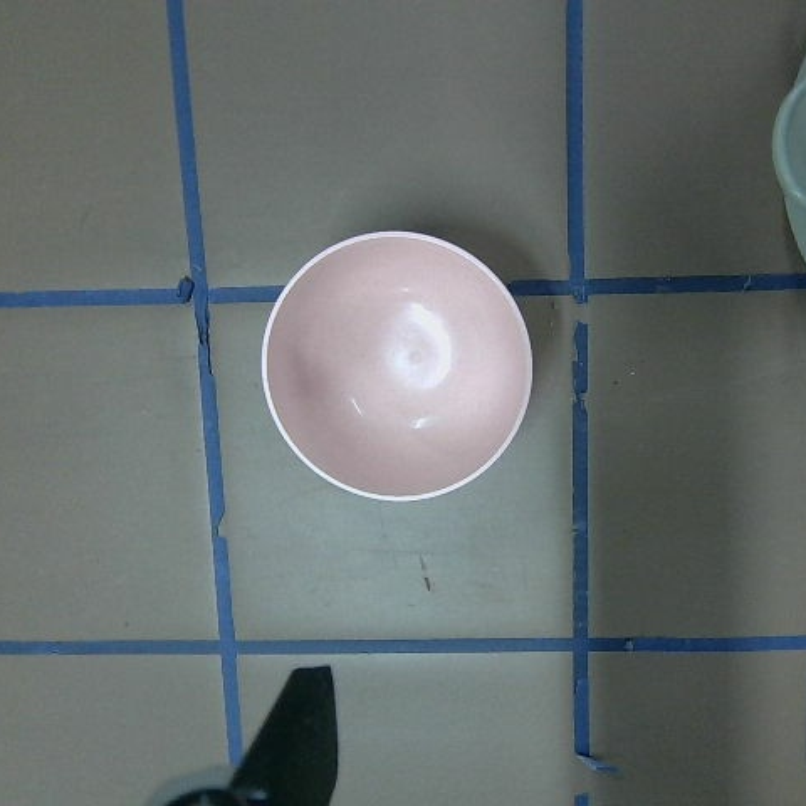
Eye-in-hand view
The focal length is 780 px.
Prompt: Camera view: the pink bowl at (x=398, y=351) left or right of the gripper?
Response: Left, no doubt.

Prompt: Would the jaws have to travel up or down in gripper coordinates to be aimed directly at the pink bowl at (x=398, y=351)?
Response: Move up.

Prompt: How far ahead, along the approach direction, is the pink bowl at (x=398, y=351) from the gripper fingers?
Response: Something like 33.4 centimeters.

